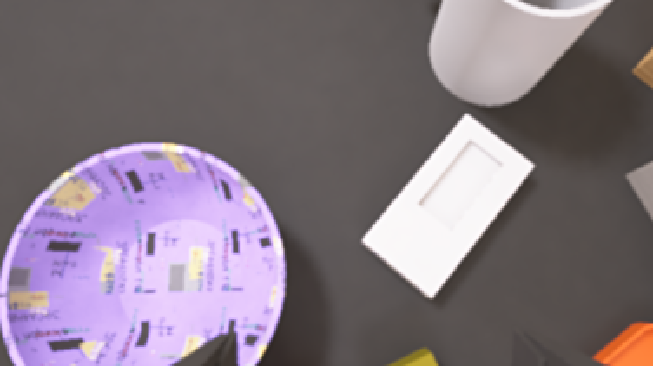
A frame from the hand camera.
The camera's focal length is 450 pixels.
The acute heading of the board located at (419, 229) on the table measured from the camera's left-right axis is 50 deg.
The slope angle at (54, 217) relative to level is 73 deg.
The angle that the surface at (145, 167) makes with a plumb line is 22 deg.
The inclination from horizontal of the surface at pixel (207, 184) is 58 deg.
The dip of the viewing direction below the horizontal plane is 77 deg.
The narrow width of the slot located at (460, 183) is 2.6 cm.
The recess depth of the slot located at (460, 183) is 0.6 cm.
